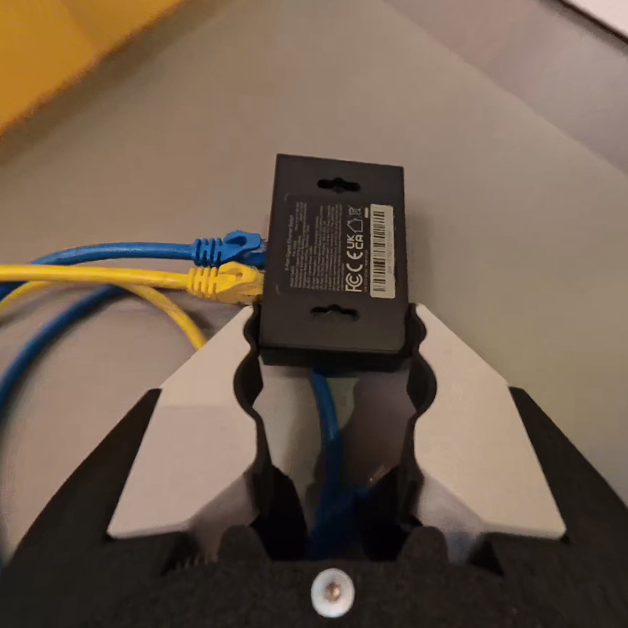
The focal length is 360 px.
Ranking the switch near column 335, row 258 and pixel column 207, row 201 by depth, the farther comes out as pixel column 207, row 201.
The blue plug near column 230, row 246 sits 14.5 centimeters from the camera.
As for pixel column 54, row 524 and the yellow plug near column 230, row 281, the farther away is the yellow plug near column 230, row 281.
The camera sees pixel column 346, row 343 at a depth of 12.4 centimeters.
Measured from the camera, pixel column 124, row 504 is 6.5 centimeters away.
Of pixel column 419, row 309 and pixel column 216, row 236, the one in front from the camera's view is pixel column 419, row 309.
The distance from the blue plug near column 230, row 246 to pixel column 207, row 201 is 6.7 centimeters.
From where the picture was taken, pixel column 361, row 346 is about 12.3 centimeters away.
